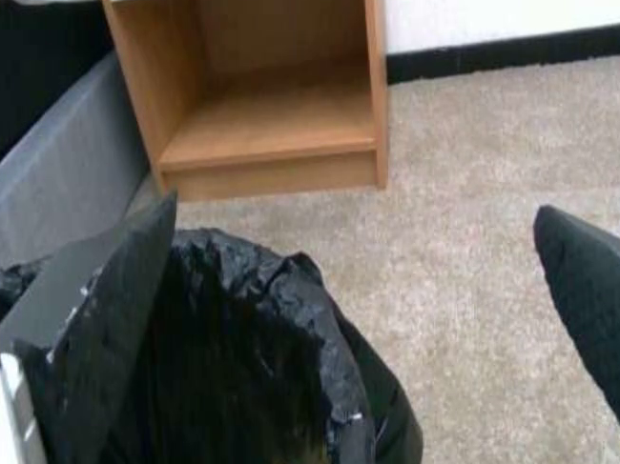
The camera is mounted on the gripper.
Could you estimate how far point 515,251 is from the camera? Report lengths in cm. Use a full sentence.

The z-distance from the camera to point 515,251 is 60.9cm.

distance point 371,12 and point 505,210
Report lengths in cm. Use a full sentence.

The real-world distance between point 371,12 and point 505,210 is approximately 28.6cm.

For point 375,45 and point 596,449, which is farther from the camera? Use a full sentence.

As for point 375,45 and point 596,449, the farther away is point 375,45.

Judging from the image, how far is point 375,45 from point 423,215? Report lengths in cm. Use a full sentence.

From point 375,45 to point 423,215 it is 20.0cm.

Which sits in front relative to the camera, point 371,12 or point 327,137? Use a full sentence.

Between point 371,12 and point 327,137, the one more in the foreground is point 371,12.

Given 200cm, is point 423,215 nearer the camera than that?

yes

